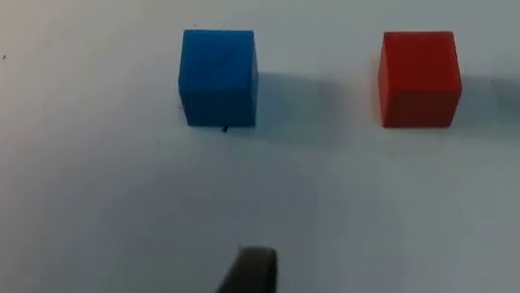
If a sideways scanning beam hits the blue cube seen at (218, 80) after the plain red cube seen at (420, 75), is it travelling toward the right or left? left
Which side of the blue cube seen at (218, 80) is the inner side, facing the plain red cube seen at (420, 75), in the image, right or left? right
